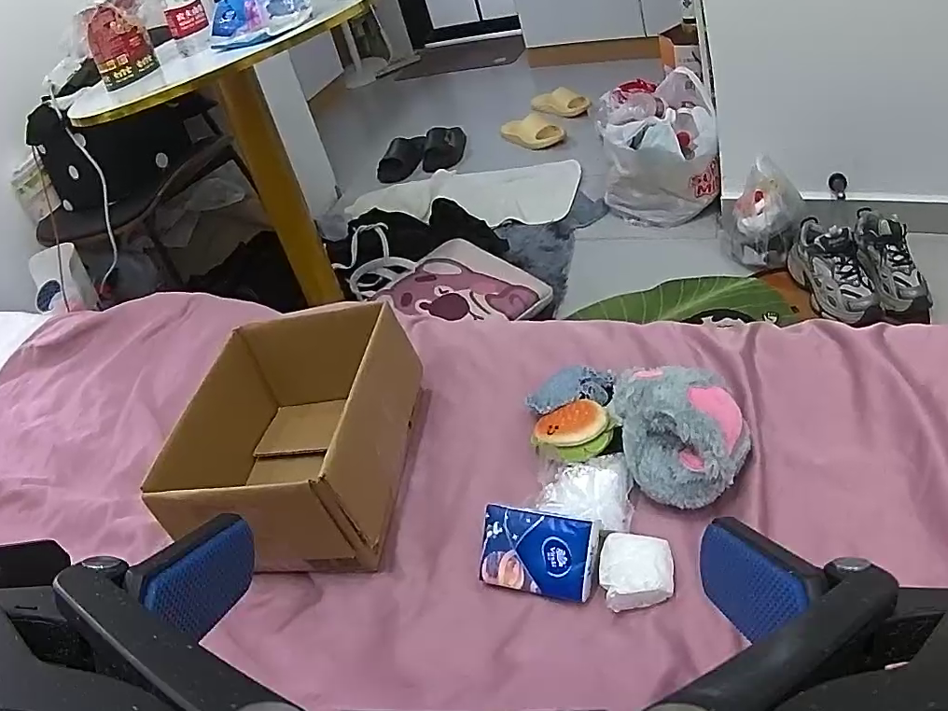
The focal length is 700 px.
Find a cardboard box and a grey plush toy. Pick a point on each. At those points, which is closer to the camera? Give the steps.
Cardboard box: at (291, 438), depth: about 58.4 cm
Grey plush toy: at (685, 429), depth: about 40.4 cm
Comparison: 40.4 < 58.4
Closer: grey plush toy
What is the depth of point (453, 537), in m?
0.466
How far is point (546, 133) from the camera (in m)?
1.955
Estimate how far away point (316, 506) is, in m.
0.405
